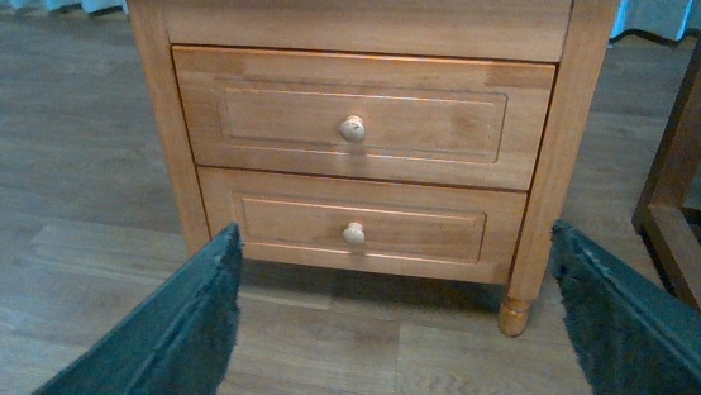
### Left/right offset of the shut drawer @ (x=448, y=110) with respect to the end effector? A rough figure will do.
0.09 meters right.

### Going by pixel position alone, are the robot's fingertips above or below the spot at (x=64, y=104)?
Below.

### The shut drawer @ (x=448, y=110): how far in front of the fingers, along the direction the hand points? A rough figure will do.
Approximately 0.36 meters.

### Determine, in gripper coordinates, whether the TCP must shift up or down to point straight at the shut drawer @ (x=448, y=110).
Down.

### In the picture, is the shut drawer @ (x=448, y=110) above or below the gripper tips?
Above.

